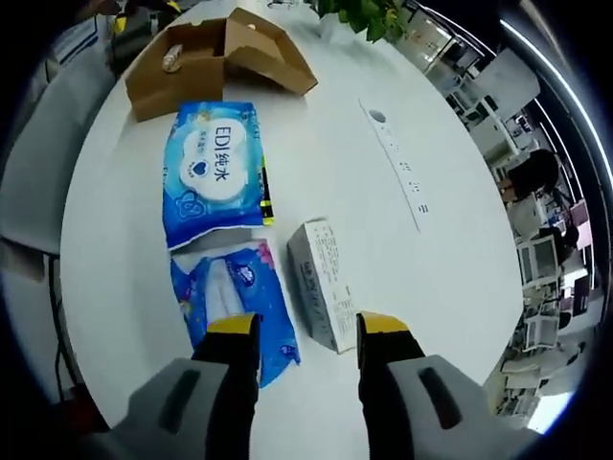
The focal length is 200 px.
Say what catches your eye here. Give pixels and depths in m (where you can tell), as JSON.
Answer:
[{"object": "shoe box", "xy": [215, 53]}, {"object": "dark blue soft pack", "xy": [235, 302], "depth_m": 0.135}, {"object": "small white carton", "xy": [324, 283], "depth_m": 0.156}, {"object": "light blue wipes pack", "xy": [213, 168], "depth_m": 0.185}, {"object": "counter", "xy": [402, 259], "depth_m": 0.261}]

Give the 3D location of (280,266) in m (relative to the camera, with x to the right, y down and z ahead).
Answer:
(-0.029, 0.043, 0.212)

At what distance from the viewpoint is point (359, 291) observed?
0.228m

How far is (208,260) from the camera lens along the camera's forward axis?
5.76 inches

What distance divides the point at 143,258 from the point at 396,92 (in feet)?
2.182

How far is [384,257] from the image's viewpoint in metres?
0.253

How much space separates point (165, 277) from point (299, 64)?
0.415 m

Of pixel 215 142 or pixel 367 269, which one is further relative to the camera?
pixel 367 269

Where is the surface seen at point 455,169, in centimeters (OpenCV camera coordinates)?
(38.1, -14.8, 40.0)

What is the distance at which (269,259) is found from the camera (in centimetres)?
17.2

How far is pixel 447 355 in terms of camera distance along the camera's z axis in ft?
0.760

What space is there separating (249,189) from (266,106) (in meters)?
0.185

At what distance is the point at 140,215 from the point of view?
181mm

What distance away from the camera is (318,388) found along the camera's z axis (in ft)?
0.577

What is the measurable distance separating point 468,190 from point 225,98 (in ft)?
1.913

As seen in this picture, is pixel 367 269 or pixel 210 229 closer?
pixel 210 229

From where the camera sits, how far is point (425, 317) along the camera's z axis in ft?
0.794
